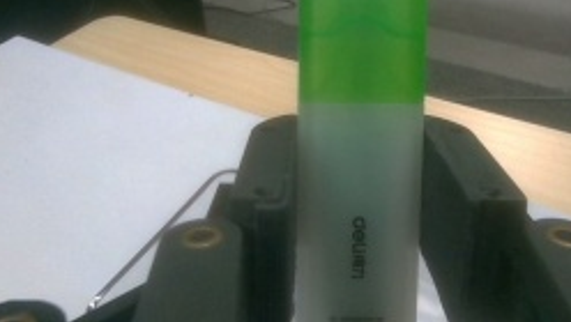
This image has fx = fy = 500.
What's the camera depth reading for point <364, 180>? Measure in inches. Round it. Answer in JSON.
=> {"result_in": 3}
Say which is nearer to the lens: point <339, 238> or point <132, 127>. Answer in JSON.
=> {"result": "point <339, 238>"}
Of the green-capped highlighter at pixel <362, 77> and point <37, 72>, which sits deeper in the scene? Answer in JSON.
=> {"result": "point <37, 72>"}
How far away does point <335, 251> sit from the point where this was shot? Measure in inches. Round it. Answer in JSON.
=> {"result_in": 3}
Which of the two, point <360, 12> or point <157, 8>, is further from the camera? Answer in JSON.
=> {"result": "point <157, 8>"}
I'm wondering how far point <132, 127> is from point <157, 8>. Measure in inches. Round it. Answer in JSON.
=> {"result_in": 39}
